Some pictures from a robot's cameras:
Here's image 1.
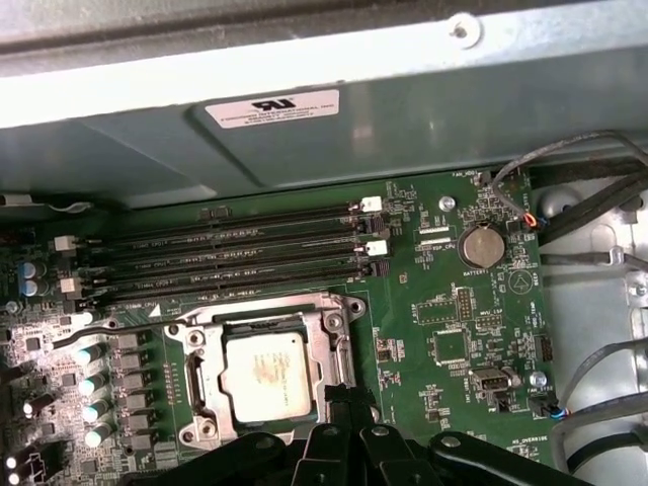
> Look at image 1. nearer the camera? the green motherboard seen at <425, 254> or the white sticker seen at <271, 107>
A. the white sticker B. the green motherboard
A.
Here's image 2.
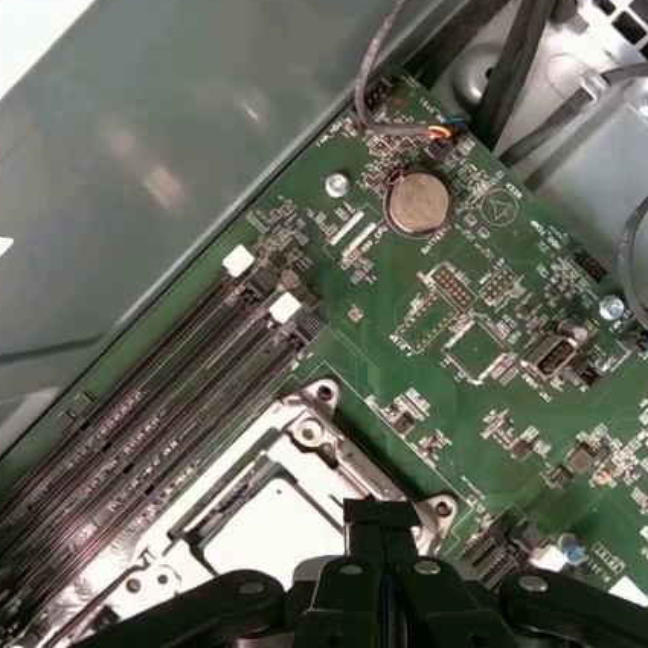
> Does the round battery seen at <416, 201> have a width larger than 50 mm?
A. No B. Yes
A.
